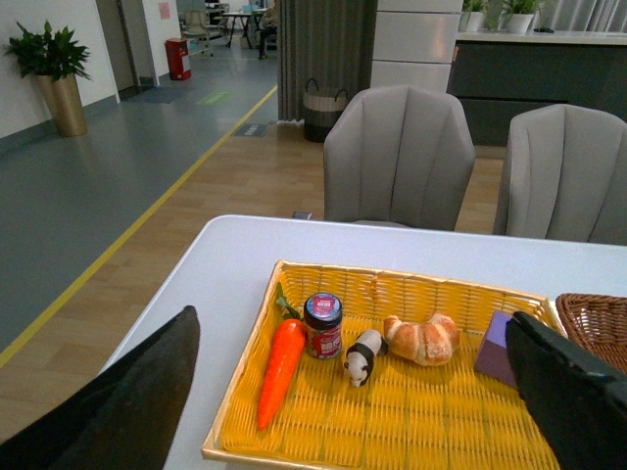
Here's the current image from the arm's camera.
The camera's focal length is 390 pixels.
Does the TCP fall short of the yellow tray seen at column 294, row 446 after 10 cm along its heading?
yes
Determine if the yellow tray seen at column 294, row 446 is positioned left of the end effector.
yes
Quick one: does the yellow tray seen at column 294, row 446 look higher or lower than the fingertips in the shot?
lower
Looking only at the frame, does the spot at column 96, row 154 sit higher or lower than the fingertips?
higher
